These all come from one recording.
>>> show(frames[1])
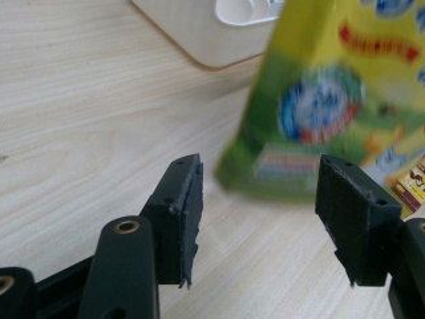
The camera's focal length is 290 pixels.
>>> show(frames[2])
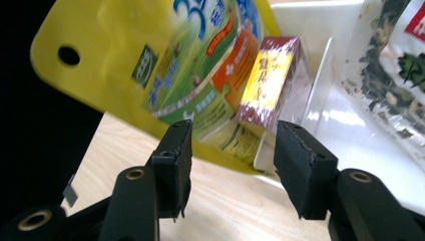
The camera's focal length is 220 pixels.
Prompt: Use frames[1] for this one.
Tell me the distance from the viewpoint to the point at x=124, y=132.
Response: Its depth is about 19.8 cm.

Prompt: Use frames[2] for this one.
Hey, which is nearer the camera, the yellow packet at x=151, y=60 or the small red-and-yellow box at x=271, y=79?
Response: The yellow packet, by the look of it.

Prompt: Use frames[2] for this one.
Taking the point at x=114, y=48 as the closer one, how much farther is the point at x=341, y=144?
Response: The gap is 13.1 cm.

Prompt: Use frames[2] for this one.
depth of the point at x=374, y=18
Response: 13.3 cm from the camera.

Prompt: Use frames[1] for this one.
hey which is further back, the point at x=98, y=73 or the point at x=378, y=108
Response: The point at x=98, y=73.

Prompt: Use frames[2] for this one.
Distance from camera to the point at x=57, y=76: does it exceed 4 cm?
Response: Yes

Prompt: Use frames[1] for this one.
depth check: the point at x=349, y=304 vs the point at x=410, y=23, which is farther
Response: The point at x=349, y=304 lies farther out.

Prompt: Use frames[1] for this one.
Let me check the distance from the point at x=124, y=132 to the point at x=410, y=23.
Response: It's about 17.1 cm.

